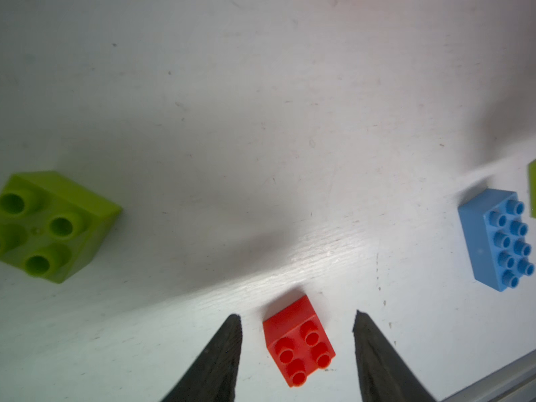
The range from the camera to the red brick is 0.127 m.
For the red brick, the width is 0.031 m.
